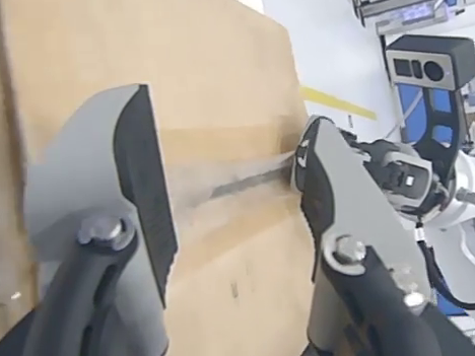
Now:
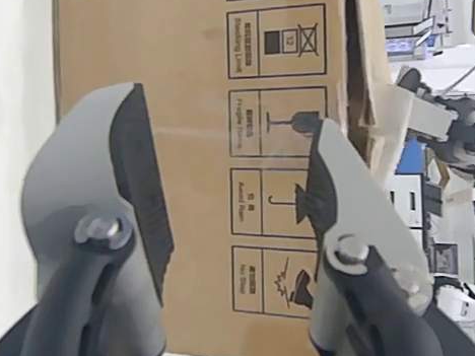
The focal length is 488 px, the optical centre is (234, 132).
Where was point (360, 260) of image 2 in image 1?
on the gripper
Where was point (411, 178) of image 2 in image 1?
hidden
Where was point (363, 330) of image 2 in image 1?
on the gripper
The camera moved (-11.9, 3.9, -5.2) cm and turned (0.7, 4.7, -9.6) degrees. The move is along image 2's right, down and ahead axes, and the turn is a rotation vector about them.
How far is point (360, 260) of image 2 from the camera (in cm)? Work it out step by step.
Same point in image 1: it moves with the camera, so can't triangulate
Depth ≈ 8.6 cm
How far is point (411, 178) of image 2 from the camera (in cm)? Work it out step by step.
Same point in image 1: hidden, so can't triangulate
Depth ≈ 319.2 cm
